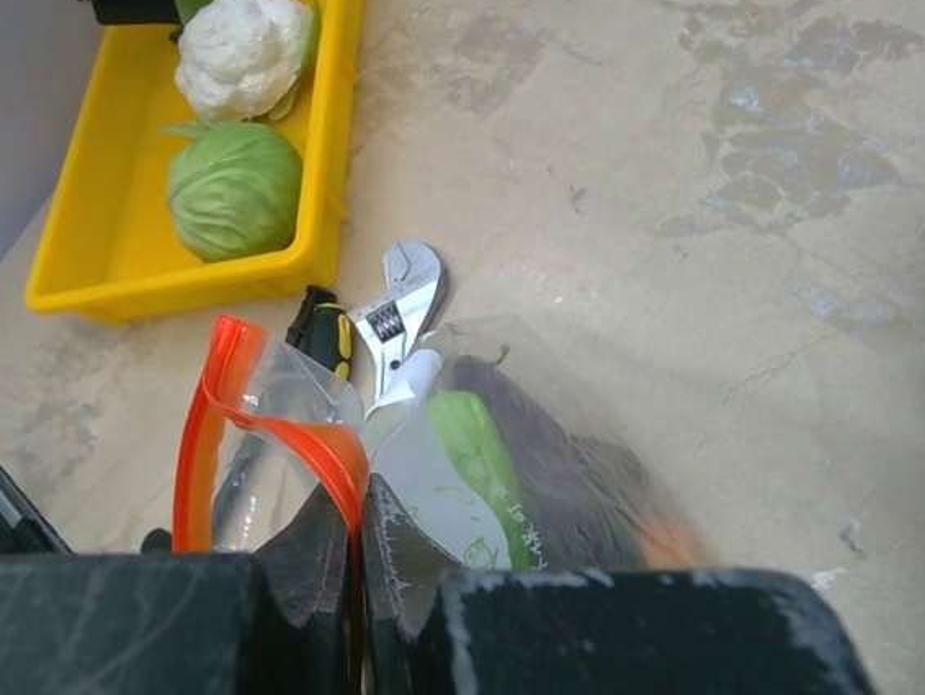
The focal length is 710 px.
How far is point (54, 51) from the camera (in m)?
0.66
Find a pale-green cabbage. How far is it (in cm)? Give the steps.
Location: (234, 172)
Edge pixels: (234, 123), (234, 257)
Span in pixels = 257 - 123 = 134 px
Physical span: about 9.0 cm
Distance from the camera = focal length * physical span / span in pixels = 710 * 9.0 / 134 = 47.7 cm
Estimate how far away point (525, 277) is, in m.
0.42
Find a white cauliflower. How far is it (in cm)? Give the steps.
Location: (244, 33)
Edge pixels: (178, 45), (301, 69)
Span in pixels = sqrt((301 - 178)^2 + (69 - 45)^2) = 125 px
Physical span: about 9.7 cm
Distance from the camera = focal length * physical span / span in pixels = 710 * 9.7 / 125 = 55.1 cm
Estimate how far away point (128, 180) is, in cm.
62.5
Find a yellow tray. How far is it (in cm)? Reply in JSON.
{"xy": [105, 228], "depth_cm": 59.5}
